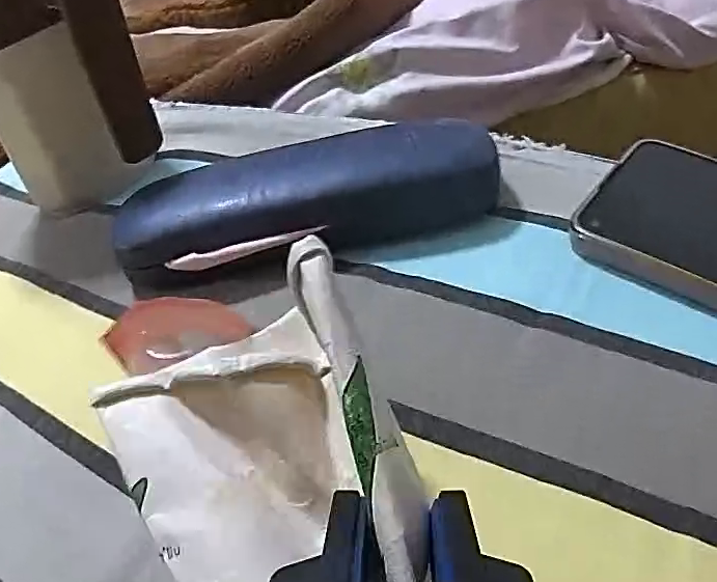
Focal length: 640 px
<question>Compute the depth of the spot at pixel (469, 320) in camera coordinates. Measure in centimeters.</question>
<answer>Roughly 20.1cm.</answer>
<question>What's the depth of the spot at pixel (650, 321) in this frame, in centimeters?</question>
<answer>The depth is 18.7cm.</answer>
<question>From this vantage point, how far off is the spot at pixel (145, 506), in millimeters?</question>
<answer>The spot at pixel (145, 506) sits about 124mm away.</answer>
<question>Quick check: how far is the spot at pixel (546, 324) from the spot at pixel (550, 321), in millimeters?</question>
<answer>roughly 2mm</answer>
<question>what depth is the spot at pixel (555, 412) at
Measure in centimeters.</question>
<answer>I'd estimate 16.8cm.</answer>
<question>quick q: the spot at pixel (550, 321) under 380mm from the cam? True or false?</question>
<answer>True</answer>
